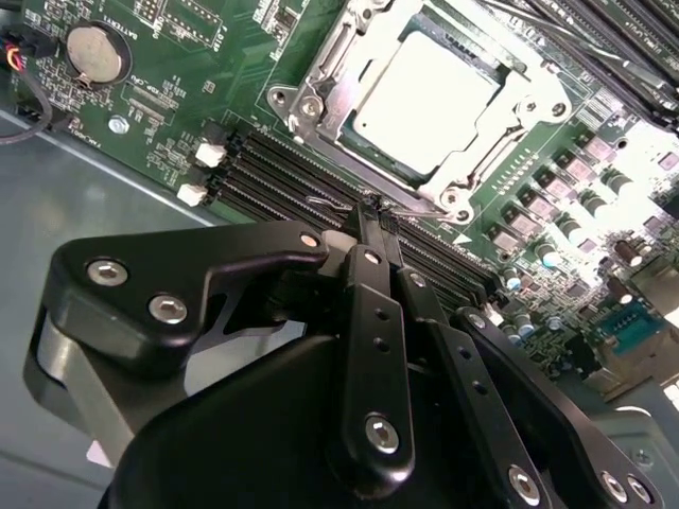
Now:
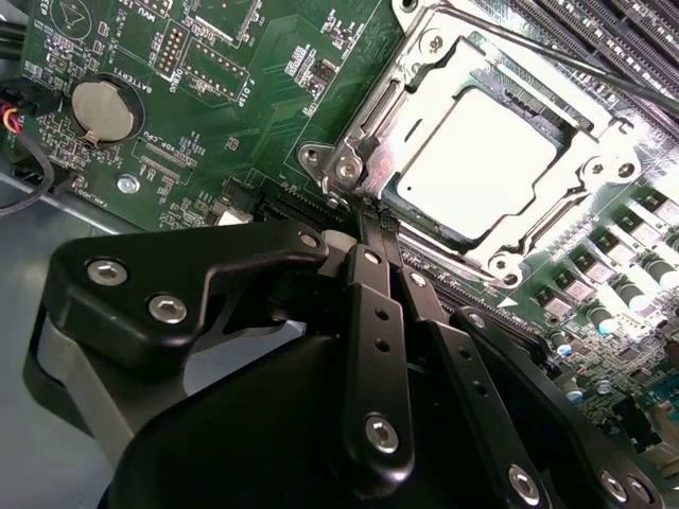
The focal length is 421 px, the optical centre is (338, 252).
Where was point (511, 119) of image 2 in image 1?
[451, 60]
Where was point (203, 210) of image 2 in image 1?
[185, 150]
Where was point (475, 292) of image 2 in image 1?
[432, 228]
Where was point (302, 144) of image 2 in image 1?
[271, 87]
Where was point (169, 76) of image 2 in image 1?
[152, 24]
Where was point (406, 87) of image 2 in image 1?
[358, 31]
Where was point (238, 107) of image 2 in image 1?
[213, 52]
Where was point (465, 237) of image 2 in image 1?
[417, 172]
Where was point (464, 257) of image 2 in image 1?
[417, 192]
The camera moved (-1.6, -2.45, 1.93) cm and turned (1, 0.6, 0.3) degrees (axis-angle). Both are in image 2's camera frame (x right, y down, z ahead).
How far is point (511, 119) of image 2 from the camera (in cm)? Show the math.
Match in image 1: (451, 60)
Lens distortion: small
With the camera's turn undone = (451, 60) rotated by (-1, -0.6, -0.3) degrees = (444, 69)
Disparity in x = 444 - 511 = -67 px
Pixels from centre = 444 - 338 = 106 px
Depth = (focal length · move right - pixels from centre · move ahead) / disparity = (421 · (-1.6) - 106 · 1.93) / (-67) = (-673.6 - 204.58) / (-67) = -878.18 / (-67) = 13.1 cm
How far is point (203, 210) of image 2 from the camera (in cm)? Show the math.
Match in image 1: (185, 150)
Lens distortion: small
With the camera's turn undone = (185, 150) rotated by (-1, -0.6, -0.3) degrees = (180, 158)
Disparity in y = 158 - 210 = -52 px
Pixels from centre = 158 - 252 = -94 px
Depth = (focal length · move down - pixels from centre · move ahead) / disparity = (421 · (-2.45) - (-94) · 1.93) / (-52) = (-1031.45 - (-181.42)) / (-52) = -850.03 / (-52) = 16.3 cm
